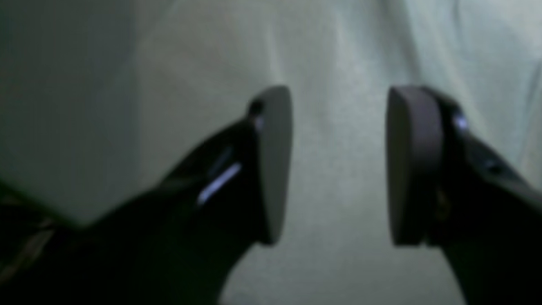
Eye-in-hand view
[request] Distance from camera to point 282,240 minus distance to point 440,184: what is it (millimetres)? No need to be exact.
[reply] 133 mm
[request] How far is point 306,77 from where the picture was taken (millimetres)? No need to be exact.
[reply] 243 mm
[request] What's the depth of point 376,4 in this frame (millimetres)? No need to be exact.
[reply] 255 mm
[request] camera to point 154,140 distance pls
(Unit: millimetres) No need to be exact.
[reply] 237 mm
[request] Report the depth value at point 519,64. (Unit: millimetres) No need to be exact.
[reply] 239 mm
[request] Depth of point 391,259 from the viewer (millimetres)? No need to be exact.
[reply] 213 mm
